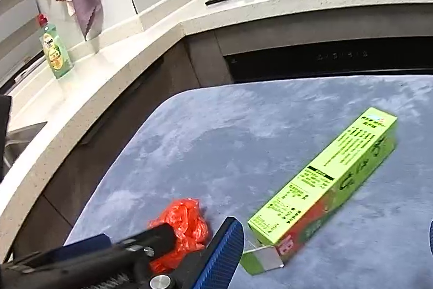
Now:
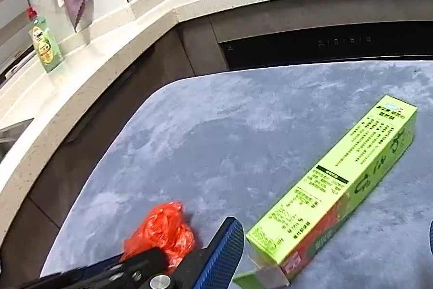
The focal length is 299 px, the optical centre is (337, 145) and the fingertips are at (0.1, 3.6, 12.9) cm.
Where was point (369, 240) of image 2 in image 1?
[353, 230]
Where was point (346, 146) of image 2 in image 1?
[333, 150]
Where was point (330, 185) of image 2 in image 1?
[318, 181]
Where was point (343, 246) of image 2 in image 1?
[330, 235]
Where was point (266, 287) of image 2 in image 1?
[264, 267]
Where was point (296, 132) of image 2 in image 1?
[293, 140]
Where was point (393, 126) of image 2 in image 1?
[374, 134]
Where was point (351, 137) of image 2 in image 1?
[338, 143]
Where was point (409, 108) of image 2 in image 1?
[389, 118]
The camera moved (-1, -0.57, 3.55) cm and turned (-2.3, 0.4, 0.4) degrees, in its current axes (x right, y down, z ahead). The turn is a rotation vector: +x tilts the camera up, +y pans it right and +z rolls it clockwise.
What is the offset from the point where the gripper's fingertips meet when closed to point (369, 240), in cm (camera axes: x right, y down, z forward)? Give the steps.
In image 1: (353, 230)
Lens distortion: small
Corrected for the turn = (353, 230) rotated by (2.3, -0.4, -0.4) degrees = (351, 217)
Shift in y = 217 − 240 = -23 px
Pixels from centre = 217 − 145 = 72 px
Depth = (focal length × move down − pixels from centre × move ahead) ÷ shift = (299 × (-0.57) − 72 × 3.55) ÷ (-23) = (-170.43 − 255.6) ÷ (-23) = -426.03 ÷ (-23) = 18.5 cm
Right of the camera ≈ 2.1 cm
Down from the camera ≈ 6.1 cm
Offset = (right, down, depth) − fingertips = (2.1, 6.1, 18.5) − (0.1, 3.6, 12.9) = (2.0, 2.5, 5.6) cm
Between the fingers? no
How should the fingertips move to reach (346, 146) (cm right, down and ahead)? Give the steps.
In image 1: (333, 150)
Lens distortion: small
Corrected for the turn = (333, 150) rotated by (2.3, -0.4, -0.4) degrees = (331, 138)
Shift in x = 331 − 346 = -15 px
Pixels from centre = 331 − 337 = -6 px
Depth = (focal length × move right − pixels from centre × move ahead) ÷ shift = (299 × (-1) − (-6) × 3.55) ÷ (-15) = (-299 − (-21.3)) ÷ (-15) = -277.7 ÷ (-15) = 18.5 cm
Right of the camera = (x − centre x) × depth ÷ focal length = (346 − 337) × 18.5 ÷ 299 = 0.6 cm
Down from the camera = (y − centre y) × depth ÷ focal length = (146 − 145) × 18.5 ÷ 299 = 0.1 cm
Offset = (right, down, depth) − fingertips = (0.6, 0.1, 18.5) − (0.1, 3.6, 12.9) = (0.5, -3.5, 5.6) cm
Between the fingers? no
